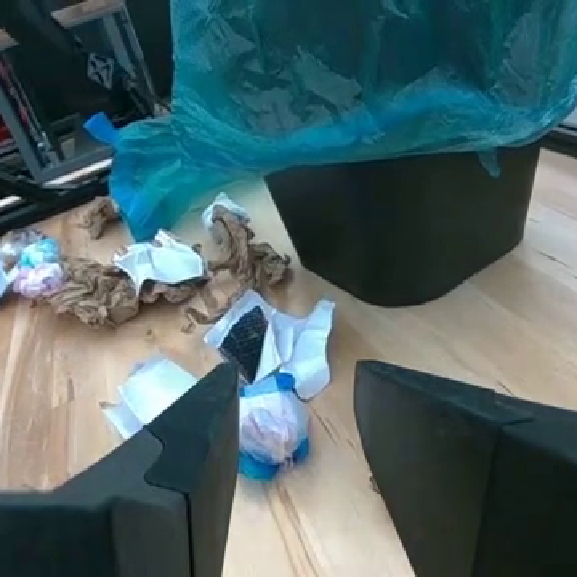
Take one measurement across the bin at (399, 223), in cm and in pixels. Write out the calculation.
Actual span ~ 16.9 cm
Opposite edges: (293, 242), (524, 218)
Apparent span = sqrt((524 - 293)**2 + (242 - 218)**2) = 232 px
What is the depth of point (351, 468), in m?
0.271
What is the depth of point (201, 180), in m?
0.567
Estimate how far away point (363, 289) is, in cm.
37.2
